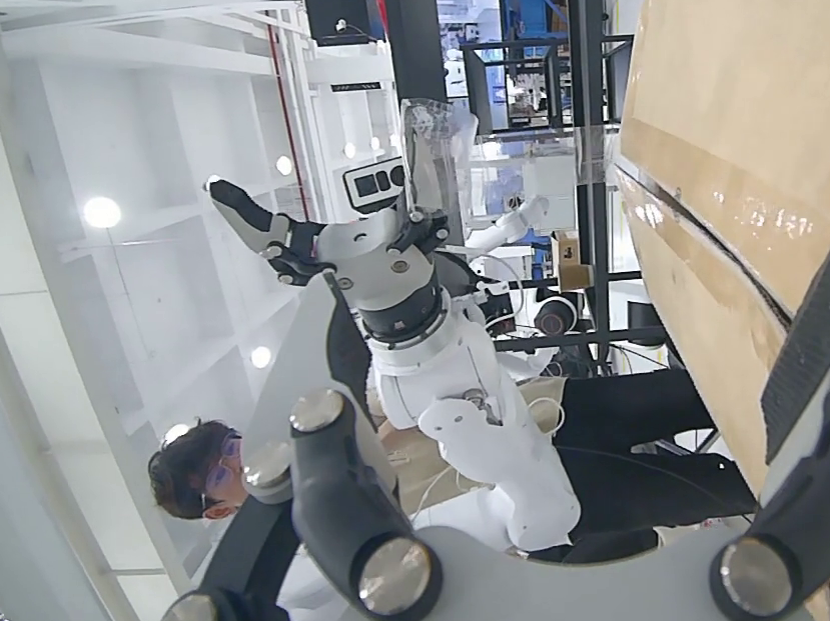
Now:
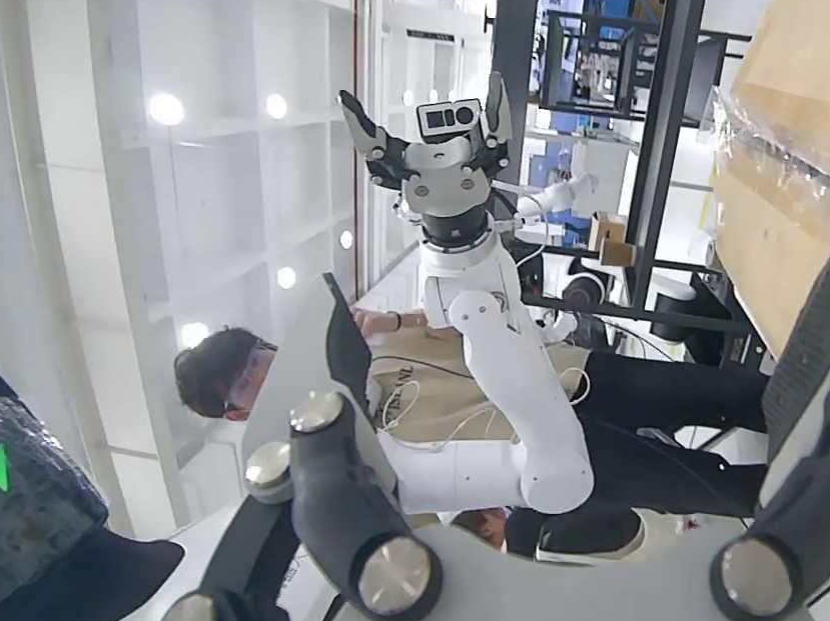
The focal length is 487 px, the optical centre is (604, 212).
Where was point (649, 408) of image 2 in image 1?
[633, 425]
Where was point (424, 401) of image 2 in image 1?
[409, 476]
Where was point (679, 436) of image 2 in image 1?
[679, 440]
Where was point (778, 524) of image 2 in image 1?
on the gripper
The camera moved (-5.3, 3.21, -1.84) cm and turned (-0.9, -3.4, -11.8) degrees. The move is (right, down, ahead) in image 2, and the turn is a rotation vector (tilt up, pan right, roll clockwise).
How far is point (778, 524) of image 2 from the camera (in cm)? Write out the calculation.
Same point in image 1: it moves with the camera, so can't triangulate
Estimated depth ~ 6.1 cm
